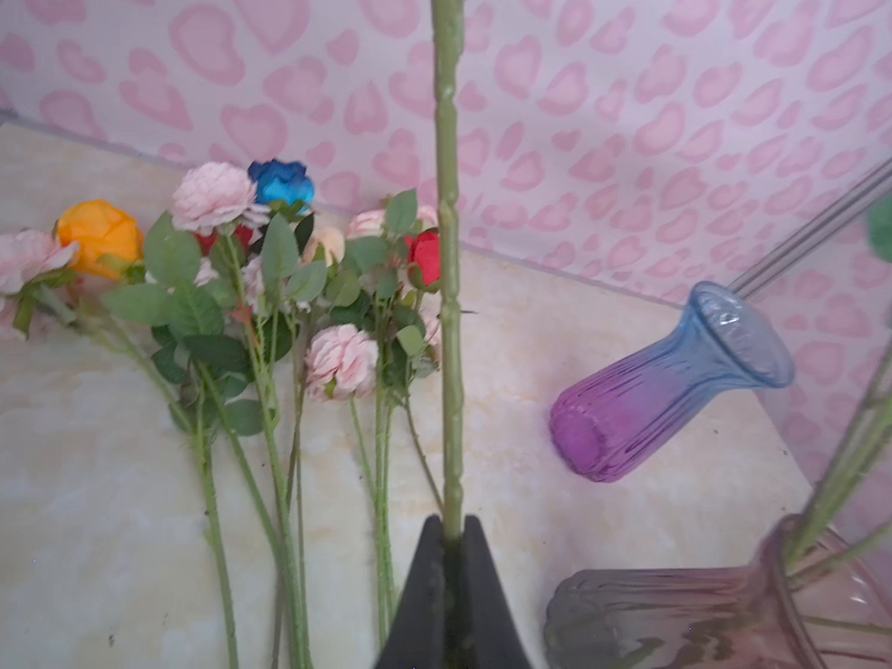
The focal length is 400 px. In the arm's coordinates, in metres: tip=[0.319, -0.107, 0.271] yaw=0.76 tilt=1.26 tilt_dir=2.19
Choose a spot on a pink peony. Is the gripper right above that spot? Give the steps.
Pink peony: at (3, 261)
Going straight down, the gripper lands at: (280, 659)
Offset right in the picture ~ -0.241 m
Offset up in the picture ~ 0.185 m
Picture right, in the arm's axes = (cos(yaw), sin(yaw)) = (cos(0.76), sin(0.76)) = (0.725, 0.689)
Picture up, in the arm's axes = (-sin(yaw), cos(yaw)) = (-0.689, 0.725)
Move = offset right * picture right + offset up * picture up = -0.241 * (0.725, 0.689) + 0.185 * (-0.689, 0.725) = (-0.302, -0.032) m
Target = tip + move = (0.319, -0.107) + (-0.302, -0.032) = (0.017, -0.139) m
Distance to move = sqrt((-0.302)**2 + (-0.032)**2) = 0.304 m
Lined up (within 0.02 m)? 0.304 >= 0.02, so no
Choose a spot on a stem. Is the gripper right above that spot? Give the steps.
Stem: at (841, 625)
Going straight down, the gripper lands at: (280, 659)
Offset right in the picture ~ 0.282 m
Offset up in the picture ~ 0.006 m
Picture right, in the arm's axes = (cos(yaw), sin(yaw)) = (cos(0.76), sin(0.76)) = (0.725, 0.689)
Picture up, in the arm's axes = (-sin(yaw), cos(yaw)) = (-0.689, 0.725)
Move = offset right * picture right + offset up * picture up = 0.282 * (0.725, 0.689) + 0.006 * (-0.689, 0.725) = (0.200, 0.199) m
Target = tip + move = (0.319, -0.107) + (0.200, 0.199) = (0.519, 0.092) m
Distance to move = sqrt(0.200**2 + 0.199**2) = 0.282 m
Lined up (within 0.02 m)? 0.282 >= 0.02, so no
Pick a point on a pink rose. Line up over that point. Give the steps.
Pink rose: at (215, 196)
Going straight down, the gripper lands at: (280, 659)
Offset right in the picture ~ -0.140 m
Offset up in the picture ~ 0.266 m
Picture right, in the arm's axes = (cos(yaw), sin(yaw)) = (cos(0.76), sin(0.76)) = (0.725, 0.689)
Picture up, in the arm's axes = (-sin(yaw), cos(yaw)) = (-0.689, 0.725)
Move = offset right * picture right + offset up * picture up = -0.140 * (0.725, 0.689) + 0.266 * (-0.689, 0.725) = (-0.285, 0.096) m
Target = tip + move = (0.319, -0.107) + (-0.285, 0.096) = (0.034, -0.011) m
Distance to move = sqrt((-0.285)**2 + 0.096**2) = 0.301 m
Already lined up (within 0.02 m)? 0.301 >= 0.02, so no
